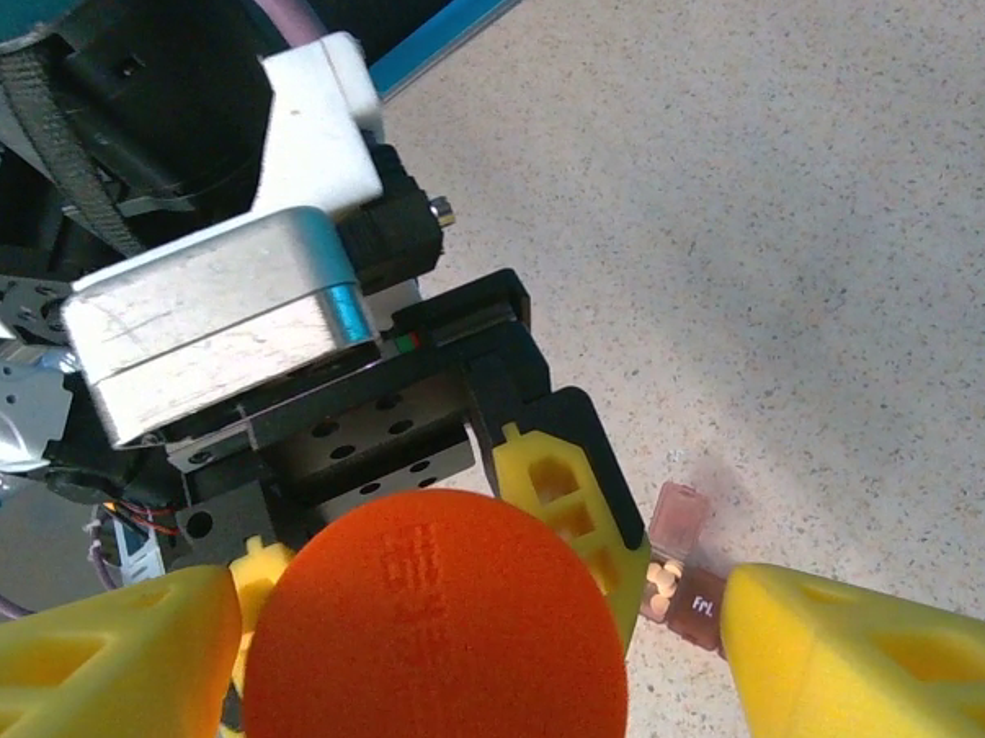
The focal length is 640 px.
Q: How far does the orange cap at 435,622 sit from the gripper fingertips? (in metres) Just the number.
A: 0.014
